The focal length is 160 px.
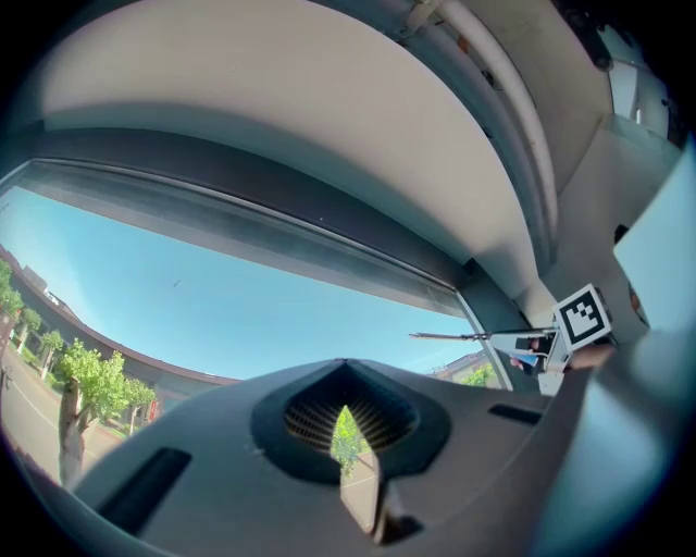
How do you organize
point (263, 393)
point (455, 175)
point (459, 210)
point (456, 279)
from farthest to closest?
point (456, 279), point (459, 210), point (455, 175), point (263, 393)

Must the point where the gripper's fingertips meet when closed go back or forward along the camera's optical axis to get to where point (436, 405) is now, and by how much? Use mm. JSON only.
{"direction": "back", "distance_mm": 59}

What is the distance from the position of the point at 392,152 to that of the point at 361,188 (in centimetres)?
9.5

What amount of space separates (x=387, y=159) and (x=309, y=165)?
153 millimetres

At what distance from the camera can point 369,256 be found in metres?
0.38

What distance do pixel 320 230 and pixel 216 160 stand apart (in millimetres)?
239

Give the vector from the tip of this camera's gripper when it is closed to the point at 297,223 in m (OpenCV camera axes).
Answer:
(-0.102, -0.159, 0.186)

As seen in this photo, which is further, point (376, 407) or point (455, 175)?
point (455, 175)

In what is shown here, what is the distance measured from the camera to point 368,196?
1.083 ft

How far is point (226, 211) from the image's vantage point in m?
0.25

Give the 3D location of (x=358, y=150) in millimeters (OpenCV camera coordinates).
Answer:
(21, -239, 258)

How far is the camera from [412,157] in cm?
27.1

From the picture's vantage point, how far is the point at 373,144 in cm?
25.0

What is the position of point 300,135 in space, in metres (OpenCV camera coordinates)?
(-0.081, -0.252, 0.226)

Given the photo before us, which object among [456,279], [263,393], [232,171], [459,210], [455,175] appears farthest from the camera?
[456,279]

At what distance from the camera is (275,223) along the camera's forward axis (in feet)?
0.94

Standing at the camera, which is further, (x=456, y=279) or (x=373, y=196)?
(x=456, y=279)

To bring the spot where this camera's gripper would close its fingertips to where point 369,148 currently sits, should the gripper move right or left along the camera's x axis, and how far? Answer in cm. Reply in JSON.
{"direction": "right", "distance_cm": 3.4}

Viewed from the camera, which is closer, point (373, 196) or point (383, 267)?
point (373, 196)

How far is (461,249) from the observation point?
47.7 centimetres

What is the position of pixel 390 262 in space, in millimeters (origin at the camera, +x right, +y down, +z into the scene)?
(112, -42, 407)

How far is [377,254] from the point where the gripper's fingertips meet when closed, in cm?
29.9

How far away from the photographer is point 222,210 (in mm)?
244

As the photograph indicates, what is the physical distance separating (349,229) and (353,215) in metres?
0.03

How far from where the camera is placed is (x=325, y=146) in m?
0.25

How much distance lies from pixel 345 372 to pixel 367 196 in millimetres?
337

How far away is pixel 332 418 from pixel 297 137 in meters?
0.38
